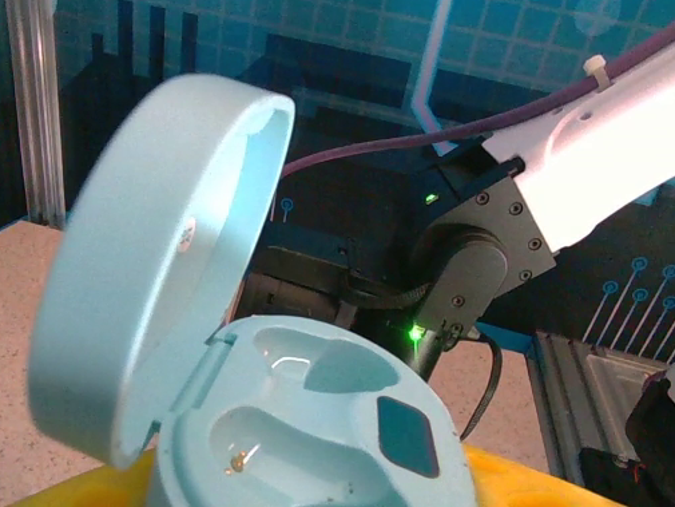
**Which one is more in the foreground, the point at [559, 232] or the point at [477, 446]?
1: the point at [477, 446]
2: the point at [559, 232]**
2

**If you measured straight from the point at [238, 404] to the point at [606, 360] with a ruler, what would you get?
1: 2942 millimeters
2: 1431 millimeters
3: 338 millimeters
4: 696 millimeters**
4

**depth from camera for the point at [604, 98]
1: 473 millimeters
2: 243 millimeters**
2

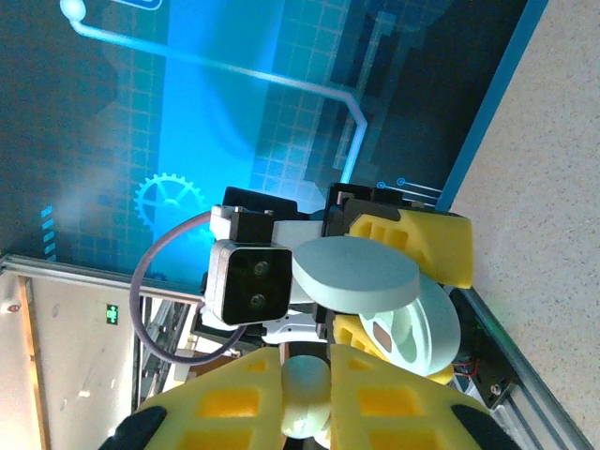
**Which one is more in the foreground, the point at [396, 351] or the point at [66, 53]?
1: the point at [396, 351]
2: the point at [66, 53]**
1

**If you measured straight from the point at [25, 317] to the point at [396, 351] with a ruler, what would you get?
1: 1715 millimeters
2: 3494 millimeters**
2

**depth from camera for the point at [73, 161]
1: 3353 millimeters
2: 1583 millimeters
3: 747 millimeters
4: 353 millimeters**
3

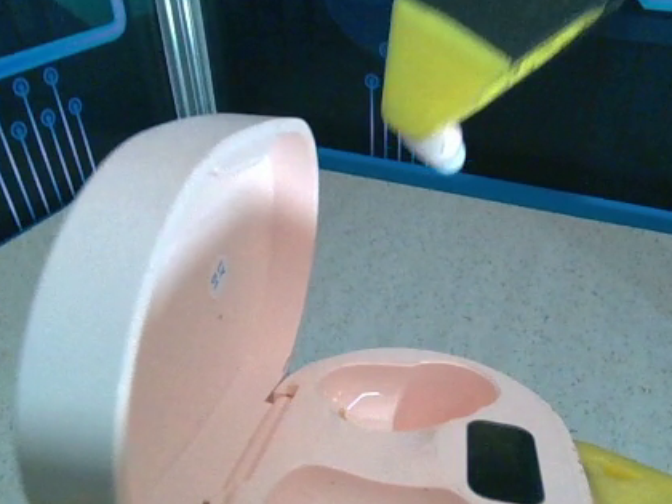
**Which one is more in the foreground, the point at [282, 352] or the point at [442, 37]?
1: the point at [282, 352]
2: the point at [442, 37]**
1

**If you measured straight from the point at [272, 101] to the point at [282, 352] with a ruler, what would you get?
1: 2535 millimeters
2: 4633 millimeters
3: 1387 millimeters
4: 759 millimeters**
4

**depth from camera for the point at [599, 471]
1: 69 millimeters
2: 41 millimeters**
1

